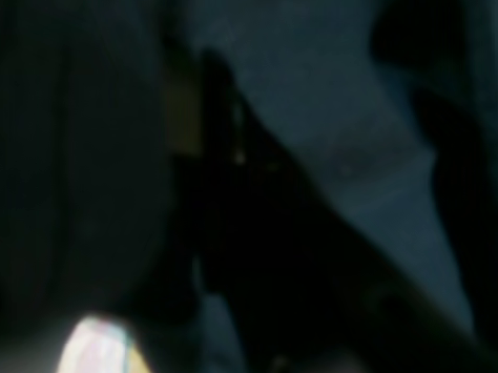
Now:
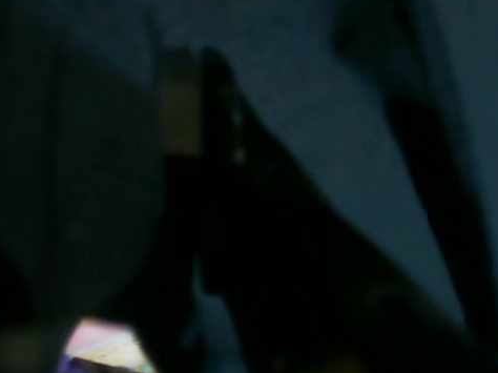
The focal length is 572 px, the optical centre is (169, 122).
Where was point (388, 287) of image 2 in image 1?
on the gripper
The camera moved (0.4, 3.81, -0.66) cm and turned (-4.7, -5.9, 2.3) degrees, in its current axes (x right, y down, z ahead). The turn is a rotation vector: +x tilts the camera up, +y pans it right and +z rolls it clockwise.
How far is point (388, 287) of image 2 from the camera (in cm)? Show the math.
In image 1: it moves with the camera, so can't triangulate
Depth by eye ≈ 7.0 cm
